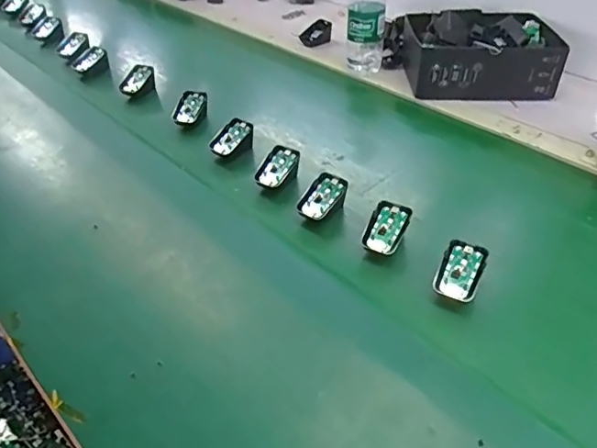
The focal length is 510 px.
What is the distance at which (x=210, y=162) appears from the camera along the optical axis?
77.2 centimetres

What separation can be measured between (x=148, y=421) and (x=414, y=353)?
0.26 metres

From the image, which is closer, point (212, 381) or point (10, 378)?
point (212, 381)

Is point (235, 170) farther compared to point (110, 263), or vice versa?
point (235, 170)

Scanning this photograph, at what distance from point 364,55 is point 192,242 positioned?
1.776 feet

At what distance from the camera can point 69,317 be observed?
0.55 m

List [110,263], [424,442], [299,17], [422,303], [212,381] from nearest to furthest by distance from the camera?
[424,442] → [212,381] → [422,303] → [110,263] → [299,17]

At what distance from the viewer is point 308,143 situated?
79.6cm

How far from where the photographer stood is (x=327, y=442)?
0.44m

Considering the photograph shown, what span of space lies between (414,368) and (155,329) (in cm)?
26.6

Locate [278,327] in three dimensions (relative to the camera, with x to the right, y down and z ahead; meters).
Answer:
(-0.021, 0.106, 0.525)

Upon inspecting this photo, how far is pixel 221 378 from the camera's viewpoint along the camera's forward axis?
49.1 centimetres

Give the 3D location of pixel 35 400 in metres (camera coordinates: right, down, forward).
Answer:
(-0.310, 0.208, 0.599)

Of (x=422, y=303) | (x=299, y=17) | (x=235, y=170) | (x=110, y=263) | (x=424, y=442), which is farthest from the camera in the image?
(x=299, y=17)

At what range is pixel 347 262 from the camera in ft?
2.00

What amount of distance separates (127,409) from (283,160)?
0.38m

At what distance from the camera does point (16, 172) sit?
77.8cm

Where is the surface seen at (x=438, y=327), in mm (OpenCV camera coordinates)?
(147, 108, 532)

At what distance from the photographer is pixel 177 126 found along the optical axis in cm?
84.9

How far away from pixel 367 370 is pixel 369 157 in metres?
0.64

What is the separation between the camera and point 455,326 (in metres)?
0.53

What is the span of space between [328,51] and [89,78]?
1.625 ft

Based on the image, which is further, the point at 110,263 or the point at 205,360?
the point at 110,263
